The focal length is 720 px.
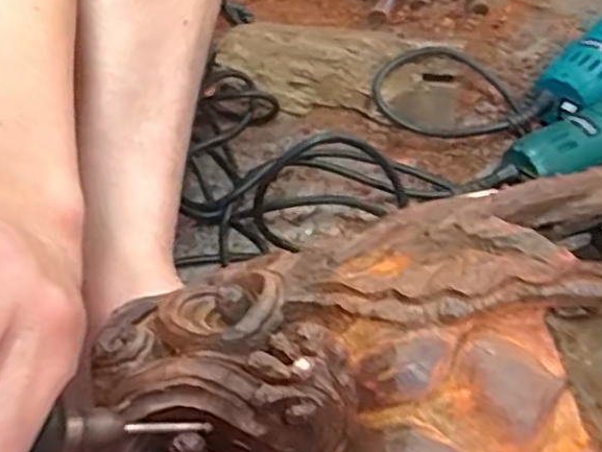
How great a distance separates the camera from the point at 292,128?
2.036 ft

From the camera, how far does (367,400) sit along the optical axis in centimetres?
20.7

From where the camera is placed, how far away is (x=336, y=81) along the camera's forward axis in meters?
0.61

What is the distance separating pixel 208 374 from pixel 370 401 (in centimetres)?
5.2

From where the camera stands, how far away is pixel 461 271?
0.699ft

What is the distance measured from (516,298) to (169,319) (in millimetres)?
112

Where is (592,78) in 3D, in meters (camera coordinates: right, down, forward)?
(0.219, -0.110, 0.531)

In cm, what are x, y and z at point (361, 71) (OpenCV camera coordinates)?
(5.1, -12.8, 59.5)

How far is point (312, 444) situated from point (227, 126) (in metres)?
0.44

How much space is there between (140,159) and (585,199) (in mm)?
227

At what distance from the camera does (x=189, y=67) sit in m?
0.41

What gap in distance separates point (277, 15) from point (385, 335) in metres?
0.58

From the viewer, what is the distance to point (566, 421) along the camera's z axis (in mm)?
200

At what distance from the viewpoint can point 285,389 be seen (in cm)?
20.8

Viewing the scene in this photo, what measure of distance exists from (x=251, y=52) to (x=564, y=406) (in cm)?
48.8

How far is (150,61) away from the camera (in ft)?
1.26

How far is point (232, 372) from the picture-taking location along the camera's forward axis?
0.739 feet

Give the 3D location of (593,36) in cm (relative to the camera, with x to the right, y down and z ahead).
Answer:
(23.1, -15.0, 56.0)
